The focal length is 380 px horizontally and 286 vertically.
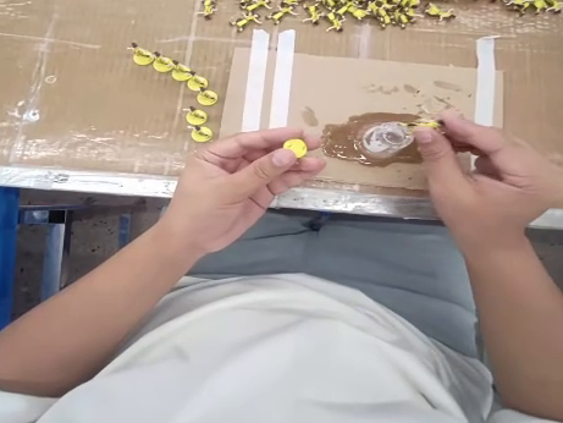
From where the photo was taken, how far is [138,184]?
31.9 centimetres

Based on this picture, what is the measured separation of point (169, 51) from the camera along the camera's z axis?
0.309 metres

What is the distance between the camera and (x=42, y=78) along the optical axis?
11.79 inches

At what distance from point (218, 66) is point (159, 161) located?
0.411 feet

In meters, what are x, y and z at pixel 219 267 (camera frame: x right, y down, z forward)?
(-0.069, 0.078, 0.442)

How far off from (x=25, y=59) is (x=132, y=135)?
13.9cm

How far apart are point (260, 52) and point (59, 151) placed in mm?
214

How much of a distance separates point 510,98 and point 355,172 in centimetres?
16.5

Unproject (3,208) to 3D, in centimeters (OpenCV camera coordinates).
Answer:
(-38.8, -0.4, 50.6)

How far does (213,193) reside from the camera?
0.844 feet

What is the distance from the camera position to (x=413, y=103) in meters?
0.332

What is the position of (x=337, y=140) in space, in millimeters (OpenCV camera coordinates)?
(48, -82, 328)

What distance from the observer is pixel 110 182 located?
1.038 feet

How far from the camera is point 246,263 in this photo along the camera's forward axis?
0.445 metres

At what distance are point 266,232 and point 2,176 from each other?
0.280 m

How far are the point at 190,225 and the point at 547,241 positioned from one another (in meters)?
1.234

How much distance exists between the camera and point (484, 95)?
33.8cm

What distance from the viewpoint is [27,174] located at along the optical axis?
308 millimetres
